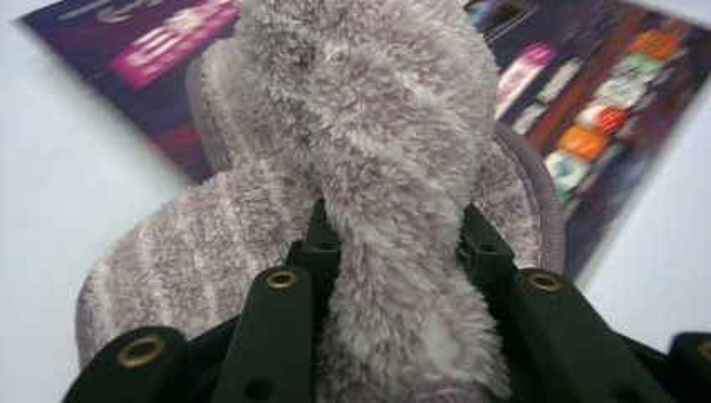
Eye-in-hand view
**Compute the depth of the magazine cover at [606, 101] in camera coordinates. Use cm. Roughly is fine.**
Depth: 14 cm.

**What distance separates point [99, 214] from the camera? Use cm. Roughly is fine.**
15 cm.

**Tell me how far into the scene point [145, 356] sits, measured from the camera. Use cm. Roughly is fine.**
Approximately 5 cm.

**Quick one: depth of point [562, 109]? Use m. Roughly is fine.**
Around 0.14 m.

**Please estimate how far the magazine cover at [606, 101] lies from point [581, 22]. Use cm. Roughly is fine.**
That's roughly 5 cm.

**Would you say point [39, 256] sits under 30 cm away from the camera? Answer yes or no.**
Yes

